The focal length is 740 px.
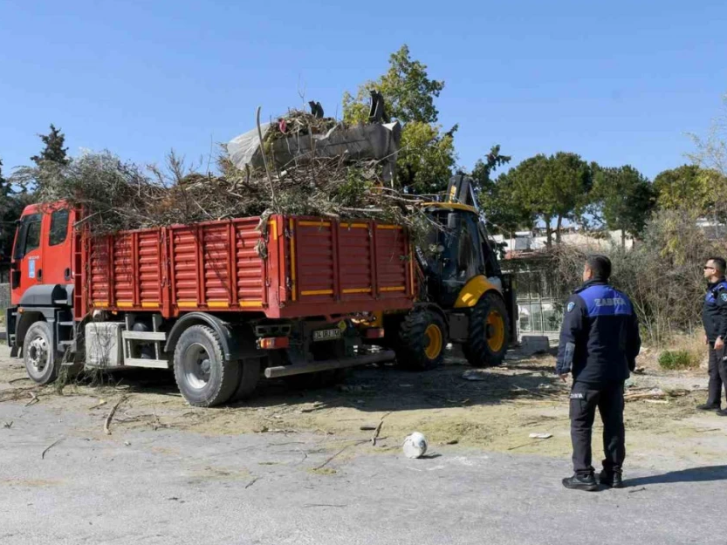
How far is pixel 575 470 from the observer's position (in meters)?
5.29

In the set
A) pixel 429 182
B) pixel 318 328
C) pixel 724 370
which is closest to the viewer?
pixel 724 370

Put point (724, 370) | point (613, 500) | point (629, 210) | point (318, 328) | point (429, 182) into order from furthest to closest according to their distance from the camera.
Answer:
point (629, 210) → point (429, 182) → point (318, 328) → point (724, 370) → point (613, 500)

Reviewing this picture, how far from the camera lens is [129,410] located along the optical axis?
9378mm

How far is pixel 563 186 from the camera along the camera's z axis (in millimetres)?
35207

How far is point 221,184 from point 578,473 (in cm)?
581

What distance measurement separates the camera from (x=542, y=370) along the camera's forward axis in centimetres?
1187

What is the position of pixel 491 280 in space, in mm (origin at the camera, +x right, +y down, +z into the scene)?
(2304, 140, 13283)

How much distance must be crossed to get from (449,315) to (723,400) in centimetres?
447

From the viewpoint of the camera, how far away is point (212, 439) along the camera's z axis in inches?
296

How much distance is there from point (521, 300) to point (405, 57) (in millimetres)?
7265

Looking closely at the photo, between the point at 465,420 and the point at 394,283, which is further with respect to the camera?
the point at 394,283

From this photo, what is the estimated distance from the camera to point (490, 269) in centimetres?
1346

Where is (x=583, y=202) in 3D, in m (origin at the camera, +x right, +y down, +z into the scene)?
(10.71, -3.40, 35.89)

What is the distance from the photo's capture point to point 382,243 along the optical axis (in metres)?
9.61

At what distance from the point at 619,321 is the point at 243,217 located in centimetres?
502

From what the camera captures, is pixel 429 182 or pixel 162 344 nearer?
pixel 162 344

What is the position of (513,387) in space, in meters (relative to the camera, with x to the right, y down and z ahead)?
(2.07, 1.59, 10.20)

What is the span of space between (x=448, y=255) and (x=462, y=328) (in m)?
1.26

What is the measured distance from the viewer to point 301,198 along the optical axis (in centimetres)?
873

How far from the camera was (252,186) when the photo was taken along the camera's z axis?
899 centimetres

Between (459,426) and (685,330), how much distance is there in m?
8.33
